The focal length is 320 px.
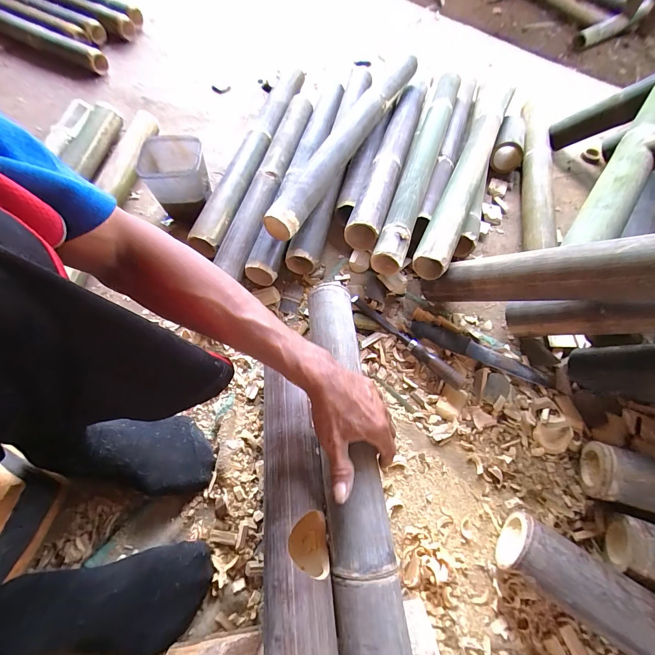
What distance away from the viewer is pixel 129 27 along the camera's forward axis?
37.26 inches

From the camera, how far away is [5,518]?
367 mm

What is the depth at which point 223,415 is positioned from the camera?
49.1 centimetres

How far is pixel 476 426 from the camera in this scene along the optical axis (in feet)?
1.669

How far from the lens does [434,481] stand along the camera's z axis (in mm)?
480

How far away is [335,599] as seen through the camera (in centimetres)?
34.0

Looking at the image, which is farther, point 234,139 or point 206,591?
point 234,139

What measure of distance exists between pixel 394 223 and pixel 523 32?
1.554 m

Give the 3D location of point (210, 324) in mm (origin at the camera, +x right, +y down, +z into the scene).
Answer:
(-125, -3, 342)

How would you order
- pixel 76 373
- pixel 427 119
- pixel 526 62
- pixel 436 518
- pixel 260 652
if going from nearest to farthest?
pixel 76 373, pixel 260 652, pixel 436 518, pixel 427 119, pixel 526 62

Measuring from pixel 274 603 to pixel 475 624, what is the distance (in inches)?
10.67

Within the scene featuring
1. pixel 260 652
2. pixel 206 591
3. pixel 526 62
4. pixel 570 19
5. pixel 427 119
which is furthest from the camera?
pixel 570 19

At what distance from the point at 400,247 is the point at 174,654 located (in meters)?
0.598

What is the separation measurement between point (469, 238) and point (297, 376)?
45.6 cm

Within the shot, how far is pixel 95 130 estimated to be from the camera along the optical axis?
0.761 meters

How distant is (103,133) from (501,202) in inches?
36.85

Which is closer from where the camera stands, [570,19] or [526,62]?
[526,62]

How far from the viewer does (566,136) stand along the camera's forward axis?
0.775 metres

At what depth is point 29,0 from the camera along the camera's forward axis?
96.2 centimetres

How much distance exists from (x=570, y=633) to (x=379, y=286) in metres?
0.544

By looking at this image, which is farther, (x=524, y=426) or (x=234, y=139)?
(x=234, y=139)

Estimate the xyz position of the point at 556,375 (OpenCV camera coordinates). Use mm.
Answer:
(395, 84, 553)

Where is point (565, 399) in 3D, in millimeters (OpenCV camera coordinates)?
(396, 120, 532)
